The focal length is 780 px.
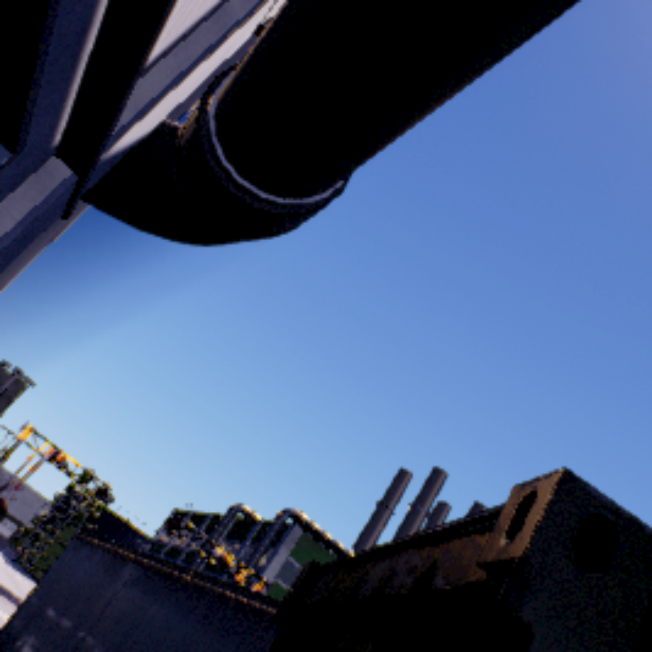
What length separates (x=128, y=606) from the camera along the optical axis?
12.7 metres

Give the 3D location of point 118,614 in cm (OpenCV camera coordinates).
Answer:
(-301, 421, 1285)

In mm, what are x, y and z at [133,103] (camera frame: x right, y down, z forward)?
(-1390, -1661, 5757)

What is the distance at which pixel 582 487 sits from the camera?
1.08 meters

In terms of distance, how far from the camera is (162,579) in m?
12.2

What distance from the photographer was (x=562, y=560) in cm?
104

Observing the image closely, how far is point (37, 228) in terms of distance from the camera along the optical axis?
5.89 m

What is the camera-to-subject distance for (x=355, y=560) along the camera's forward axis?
92.3 inches

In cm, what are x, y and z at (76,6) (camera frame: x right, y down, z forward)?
(-105, -138, 332)

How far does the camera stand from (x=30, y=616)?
18188 millimetres

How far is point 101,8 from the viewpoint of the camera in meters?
3.62

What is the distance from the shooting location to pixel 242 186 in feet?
17.4
